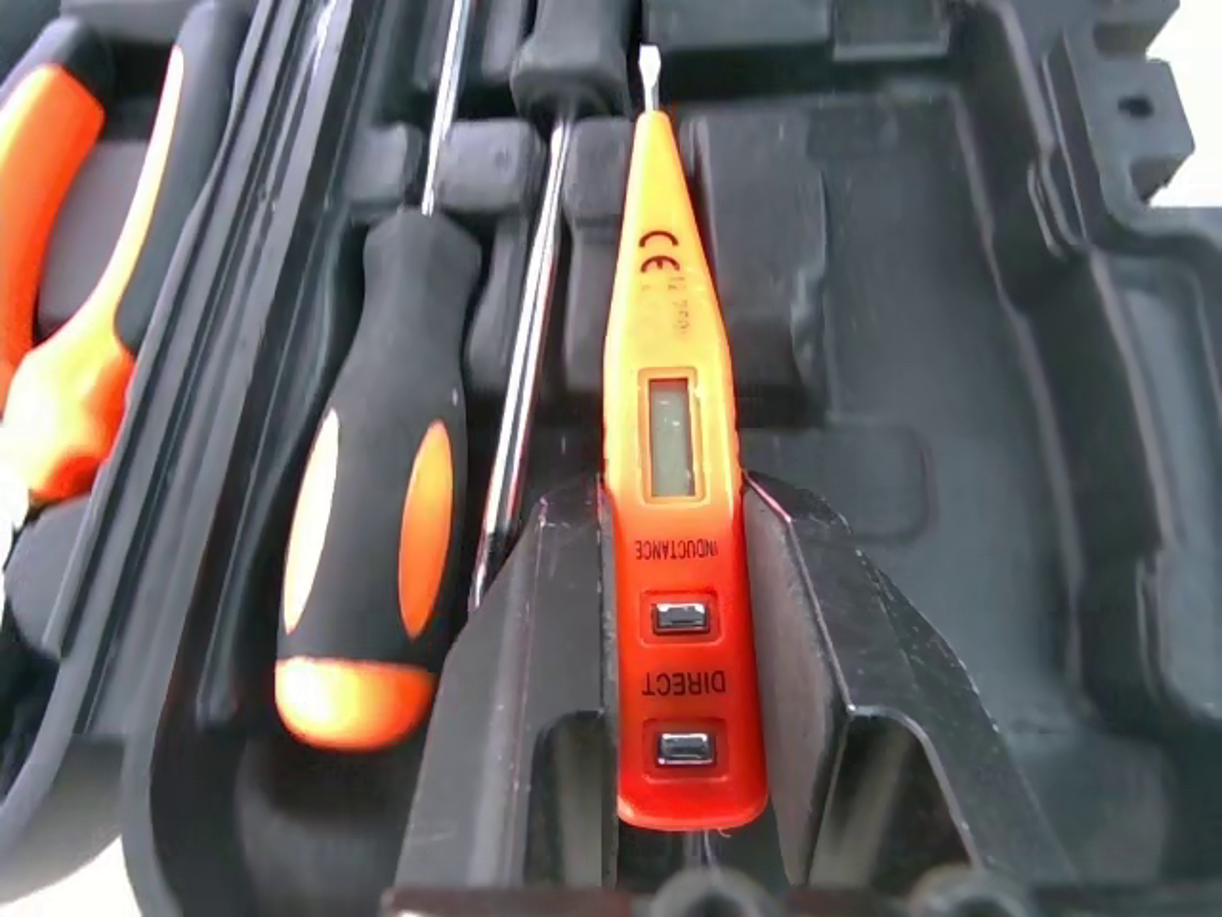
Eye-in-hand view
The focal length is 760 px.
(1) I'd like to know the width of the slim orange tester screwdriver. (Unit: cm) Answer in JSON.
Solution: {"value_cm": 1.6}
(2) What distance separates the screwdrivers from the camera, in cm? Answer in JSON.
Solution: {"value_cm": 10.7}
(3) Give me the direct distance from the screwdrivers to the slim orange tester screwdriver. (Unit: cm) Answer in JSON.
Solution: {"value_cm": 4.6}
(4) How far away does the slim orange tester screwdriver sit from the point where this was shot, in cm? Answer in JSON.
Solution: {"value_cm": 9.0}
